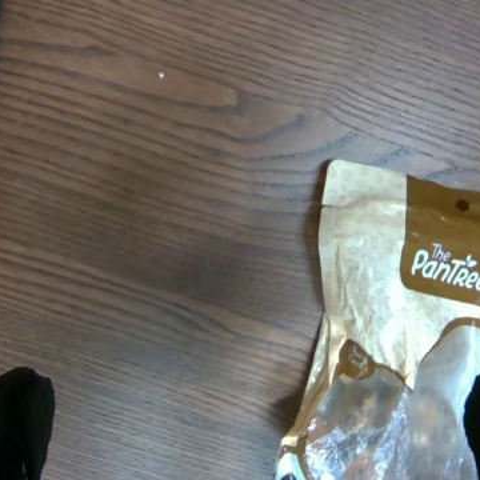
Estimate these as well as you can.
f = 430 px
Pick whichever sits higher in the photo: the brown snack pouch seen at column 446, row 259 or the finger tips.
In the photo, the brown snack pouch seen at column 446, row 259 appears higher than the finger tips.
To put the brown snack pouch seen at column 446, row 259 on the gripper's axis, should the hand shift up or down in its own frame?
You'd move down.
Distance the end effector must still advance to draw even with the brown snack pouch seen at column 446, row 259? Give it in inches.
5.1 in forward.
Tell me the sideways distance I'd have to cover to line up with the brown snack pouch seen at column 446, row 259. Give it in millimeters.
About 101 mm right.
